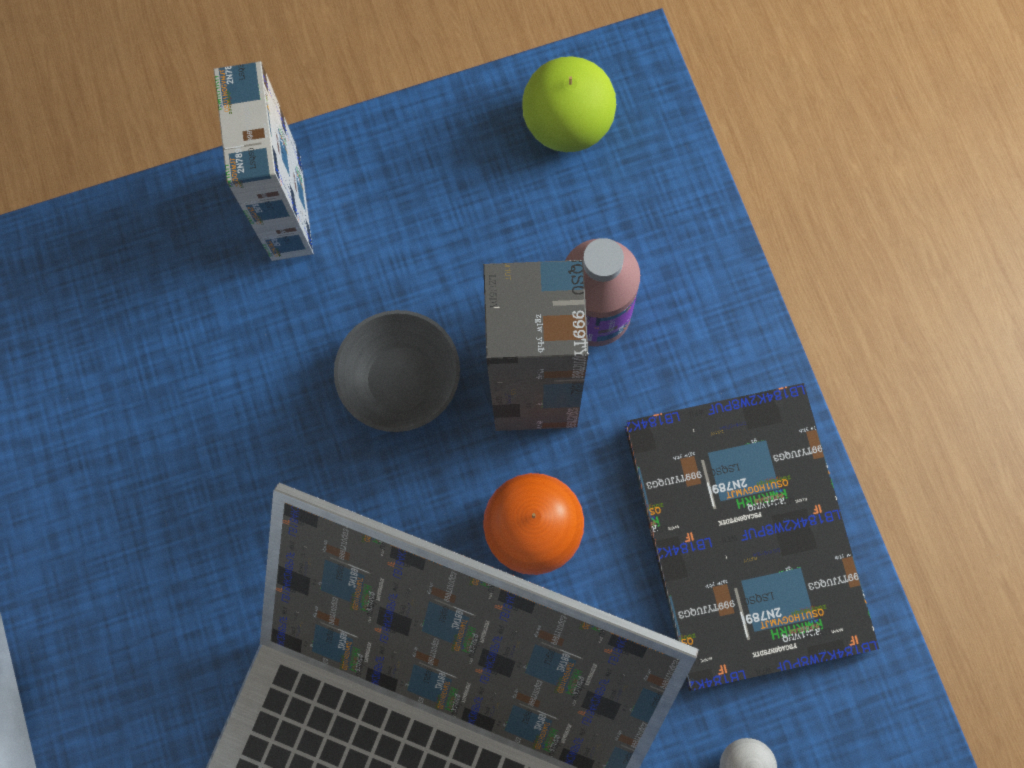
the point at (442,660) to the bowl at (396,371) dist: 25.4 cm
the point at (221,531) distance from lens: 103.2 cm
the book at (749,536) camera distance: 100.3 cm
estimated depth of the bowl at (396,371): 106.0 cm
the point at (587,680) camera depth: 88.8 cm
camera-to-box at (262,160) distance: 93.2 cm
